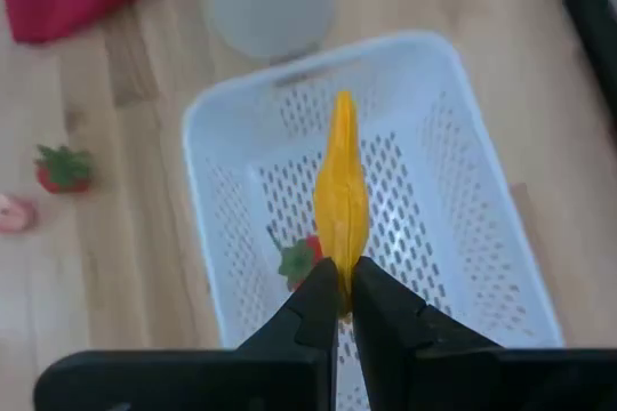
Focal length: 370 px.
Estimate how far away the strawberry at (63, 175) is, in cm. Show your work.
Physical size ≈ 3.6 cm
Endpoints: (63, 145), (63, 192)
Size in pixels = 192 − 145 = 47 px
Depth = focal length × physical size / size in pixels = 370 × 3.6 / 47 = 28.3 cm
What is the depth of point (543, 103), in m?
0.27
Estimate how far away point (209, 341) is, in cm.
26.2
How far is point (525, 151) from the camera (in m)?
0.26
